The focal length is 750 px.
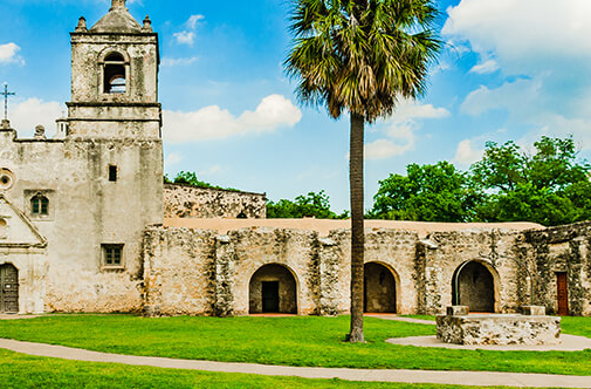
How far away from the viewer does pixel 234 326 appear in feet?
74.1

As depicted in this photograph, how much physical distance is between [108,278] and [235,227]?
540cm

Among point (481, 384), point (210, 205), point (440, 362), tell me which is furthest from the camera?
point (210, 205)

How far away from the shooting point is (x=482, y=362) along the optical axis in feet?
45.7

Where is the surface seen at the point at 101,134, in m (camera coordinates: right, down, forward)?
(-7.89, -2.44, 29.95)

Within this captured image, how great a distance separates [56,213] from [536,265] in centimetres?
1937

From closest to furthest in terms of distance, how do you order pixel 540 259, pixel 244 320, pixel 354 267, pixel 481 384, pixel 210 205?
1. pixel 481 384
2. pixel 354 267
3. pixel 244 320
4. pixel 540 259
5. pixel 210 205

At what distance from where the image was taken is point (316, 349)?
618 inches

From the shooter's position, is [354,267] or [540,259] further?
[540,259]

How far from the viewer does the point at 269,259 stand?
1151 inches

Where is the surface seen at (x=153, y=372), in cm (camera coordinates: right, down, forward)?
(-225, 282, 1194)

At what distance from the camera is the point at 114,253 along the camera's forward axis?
2959cm

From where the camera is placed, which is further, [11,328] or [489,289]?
[489,289]

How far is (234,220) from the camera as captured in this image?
33106mm

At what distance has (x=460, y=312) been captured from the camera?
18165 millimetres

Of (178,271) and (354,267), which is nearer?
(354,267)

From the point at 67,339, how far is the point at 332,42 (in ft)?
31.2

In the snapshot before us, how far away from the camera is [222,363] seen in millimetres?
13525

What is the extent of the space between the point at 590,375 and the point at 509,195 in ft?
116

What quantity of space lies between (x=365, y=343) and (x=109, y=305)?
14866 mm

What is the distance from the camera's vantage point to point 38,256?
28.9 metres

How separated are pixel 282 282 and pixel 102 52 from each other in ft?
40.0

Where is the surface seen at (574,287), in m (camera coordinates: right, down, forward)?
(10.44, 3.48, 29.41)
